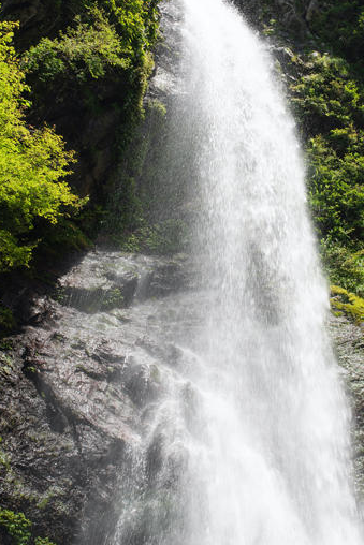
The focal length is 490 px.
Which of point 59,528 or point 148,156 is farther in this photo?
point 148,156

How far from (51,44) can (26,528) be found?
8649mm

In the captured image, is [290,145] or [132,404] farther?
[290,145]

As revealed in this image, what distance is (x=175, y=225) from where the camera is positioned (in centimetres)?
1202

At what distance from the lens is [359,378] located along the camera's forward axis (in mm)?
8987

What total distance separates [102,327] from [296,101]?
33.8ft

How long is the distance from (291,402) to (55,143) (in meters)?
6.20

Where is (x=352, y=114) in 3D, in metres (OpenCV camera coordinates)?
(5.66, -5.26, 15.33)

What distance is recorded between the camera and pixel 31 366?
8.37 m

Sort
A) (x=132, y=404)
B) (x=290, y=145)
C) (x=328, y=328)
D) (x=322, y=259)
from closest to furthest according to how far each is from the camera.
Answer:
1. (x=132, y=404)
2. (x=328, y=328)
3. (x=322, y=259)
4. (x=290, y=145)

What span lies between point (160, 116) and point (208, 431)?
8551 mm

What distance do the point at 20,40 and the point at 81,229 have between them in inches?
163

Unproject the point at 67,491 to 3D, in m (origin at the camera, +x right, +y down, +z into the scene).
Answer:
(-1.55, 2.99, 7.45)

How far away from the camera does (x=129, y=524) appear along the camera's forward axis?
24.1 ft

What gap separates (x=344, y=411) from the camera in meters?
8.65

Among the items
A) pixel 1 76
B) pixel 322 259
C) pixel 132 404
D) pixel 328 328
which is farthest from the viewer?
pixel 322 259

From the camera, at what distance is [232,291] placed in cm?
1100

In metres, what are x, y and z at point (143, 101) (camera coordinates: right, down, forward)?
(-1.06, -4.75, 13.25)

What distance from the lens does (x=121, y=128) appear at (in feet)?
38.4

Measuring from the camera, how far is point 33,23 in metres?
10.2

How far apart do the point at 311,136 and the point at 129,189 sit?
21.4ft

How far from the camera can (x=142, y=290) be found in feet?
35.2
